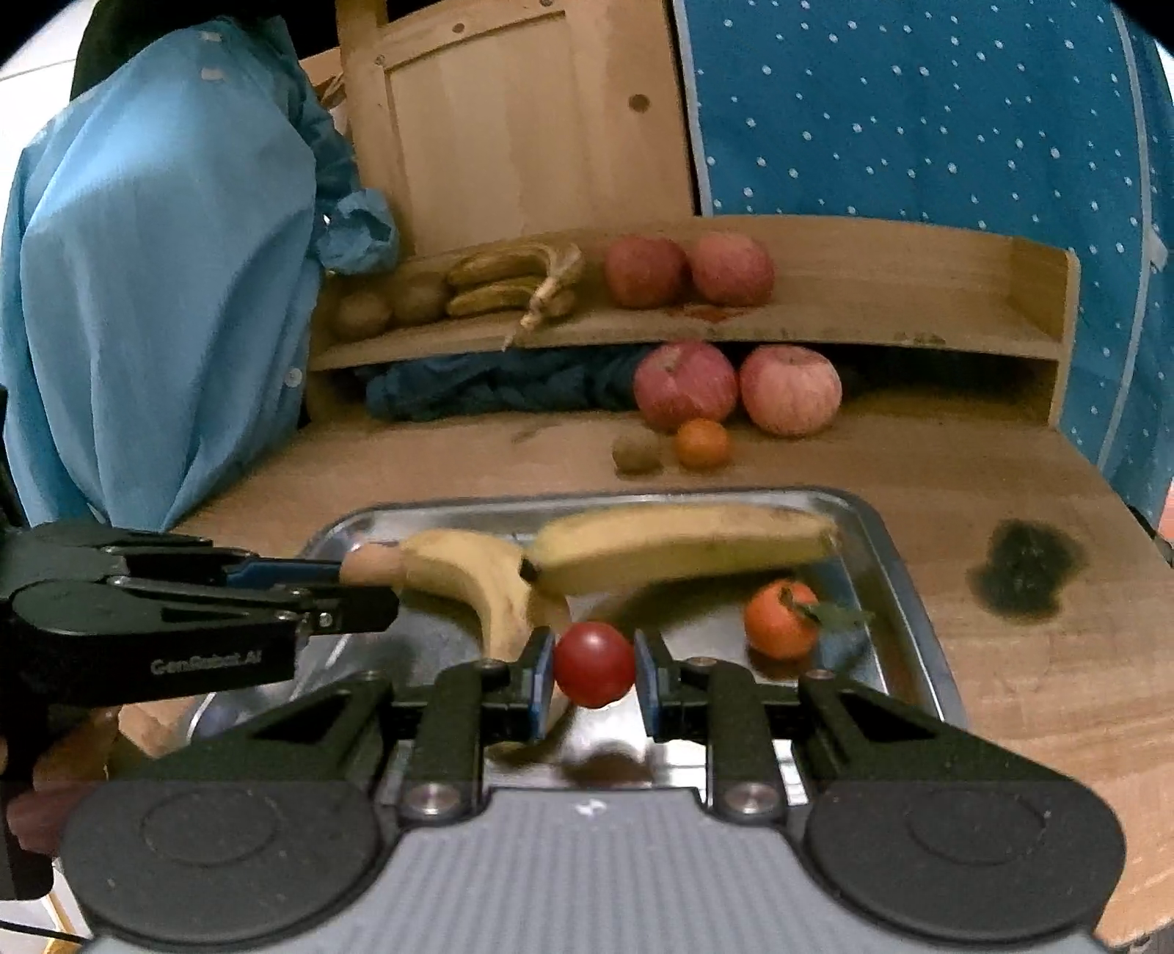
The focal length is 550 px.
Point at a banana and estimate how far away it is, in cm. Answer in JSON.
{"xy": [621, 548], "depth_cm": 19.8}
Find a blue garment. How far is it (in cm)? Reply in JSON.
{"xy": [181, 210], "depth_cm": 30.9}
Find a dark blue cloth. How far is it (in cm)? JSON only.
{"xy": [544, 379], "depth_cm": 41.8}
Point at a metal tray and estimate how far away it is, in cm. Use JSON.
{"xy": [601, 746], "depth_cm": 17.3}
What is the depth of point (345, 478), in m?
0.38
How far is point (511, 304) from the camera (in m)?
0.46
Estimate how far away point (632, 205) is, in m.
0.43
